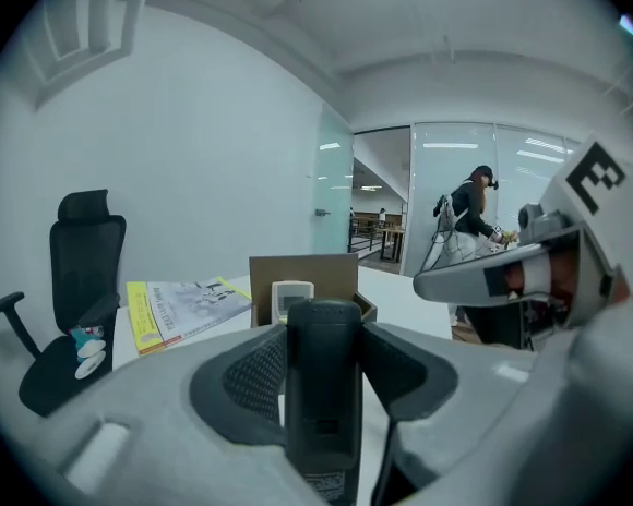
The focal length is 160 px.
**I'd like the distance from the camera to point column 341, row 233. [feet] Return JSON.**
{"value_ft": 8}

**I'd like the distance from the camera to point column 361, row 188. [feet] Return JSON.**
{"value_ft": 14}

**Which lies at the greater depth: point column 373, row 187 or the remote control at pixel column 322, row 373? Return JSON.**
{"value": "point column 373, row 187"}

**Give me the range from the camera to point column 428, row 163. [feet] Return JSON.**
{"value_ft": 6}

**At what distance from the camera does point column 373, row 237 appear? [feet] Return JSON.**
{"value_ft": 15}

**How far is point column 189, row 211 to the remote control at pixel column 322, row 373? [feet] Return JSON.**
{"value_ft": 4}

